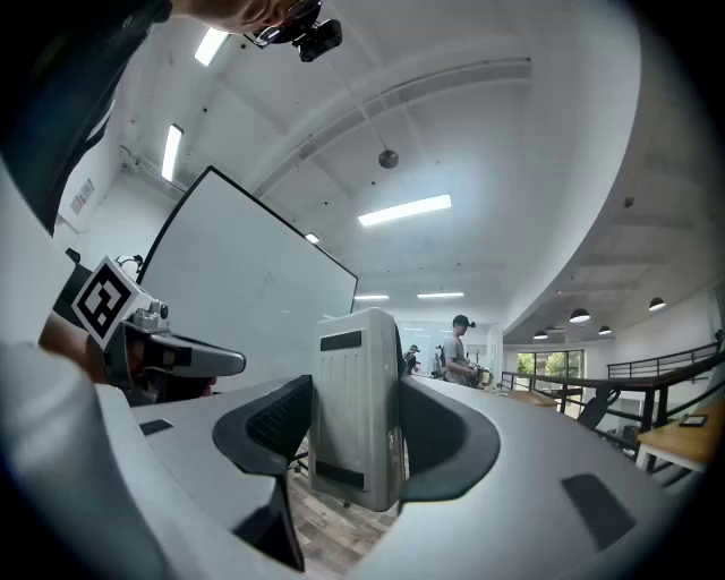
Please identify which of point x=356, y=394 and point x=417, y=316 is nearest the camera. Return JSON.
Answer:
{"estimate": "point x=356, y=394"}
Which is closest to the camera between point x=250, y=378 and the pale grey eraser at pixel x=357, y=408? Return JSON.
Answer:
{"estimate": "pale grey eraser at pixel x=357, y=408"}
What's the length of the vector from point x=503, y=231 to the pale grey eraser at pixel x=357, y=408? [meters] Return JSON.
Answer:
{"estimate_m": 4.07}
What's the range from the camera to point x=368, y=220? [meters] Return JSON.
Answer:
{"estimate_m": 2.20}
